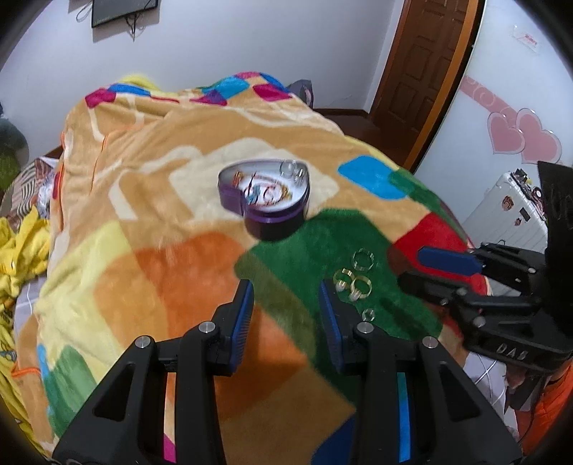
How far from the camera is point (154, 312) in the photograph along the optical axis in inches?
4.54

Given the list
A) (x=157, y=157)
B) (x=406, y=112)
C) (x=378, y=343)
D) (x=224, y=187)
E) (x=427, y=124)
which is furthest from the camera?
(x=406, y=112)

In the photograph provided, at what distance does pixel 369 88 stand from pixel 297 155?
2.12m

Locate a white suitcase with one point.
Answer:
[509, 211]

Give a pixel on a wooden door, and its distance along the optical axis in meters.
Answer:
[419,72], 1.213 meters

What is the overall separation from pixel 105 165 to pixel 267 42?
4.500ft

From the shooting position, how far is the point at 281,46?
1128 millimetres

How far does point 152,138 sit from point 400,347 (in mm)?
379

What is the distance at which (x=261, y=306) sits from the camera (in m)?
0.15

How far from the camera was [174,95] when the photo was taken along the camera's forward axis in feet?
1.87

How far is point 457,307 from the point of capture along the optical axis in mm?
94

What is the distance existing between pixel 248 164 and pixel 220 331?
0.21 meters

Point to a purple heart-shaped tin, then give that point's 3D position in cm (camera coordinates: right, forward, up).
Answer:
(263,199), at (-2.3, 21.5, 3.1)

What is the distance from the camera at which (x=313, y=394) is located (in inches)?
4.39

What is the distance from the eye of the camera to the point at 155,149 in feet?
0.87

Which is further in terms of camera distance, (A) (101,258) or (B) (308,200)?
(B) (308,200)

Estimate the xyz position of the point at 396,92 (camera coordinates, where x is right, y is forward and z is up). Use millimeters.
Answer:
(986, 1522, 1252)

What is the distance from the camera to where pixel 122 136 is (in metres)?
0.35

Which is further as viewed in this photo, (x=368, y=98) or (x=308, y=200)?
(x=368, y=98)

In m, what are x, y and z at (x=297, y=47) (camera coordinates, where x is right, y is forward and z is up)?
(0.074, 1.173, 1.317)

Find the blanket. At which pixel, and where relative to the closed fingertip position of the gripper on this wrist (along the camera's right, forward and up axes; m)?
[161, 215], offset (-0.134, 0.079, 0.052)

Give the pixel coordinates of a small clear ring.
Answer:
[368, 315]
